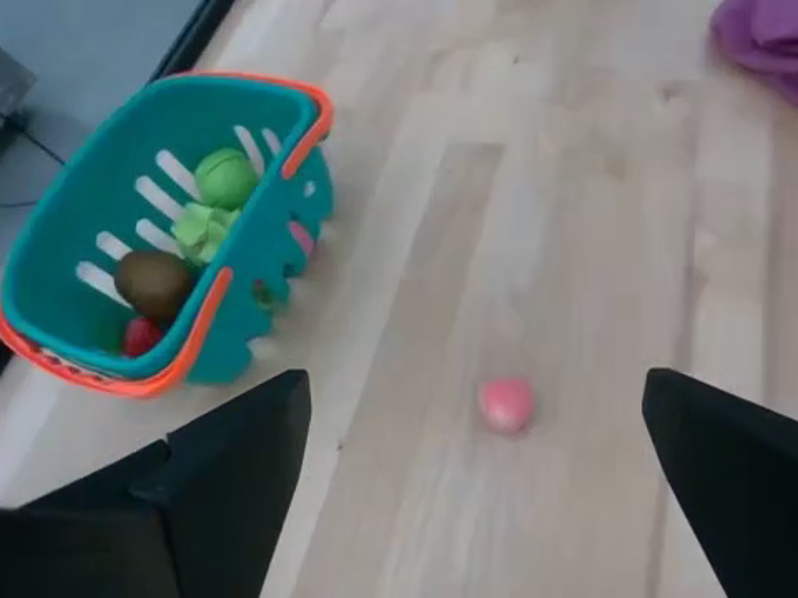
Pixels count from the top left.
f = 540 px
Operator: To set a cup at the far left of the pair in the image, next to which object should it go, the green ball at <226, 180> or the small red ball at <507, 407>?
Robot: the green ball
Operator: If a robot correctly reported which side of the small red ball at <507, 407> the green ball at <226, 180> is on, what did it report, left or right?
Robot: left
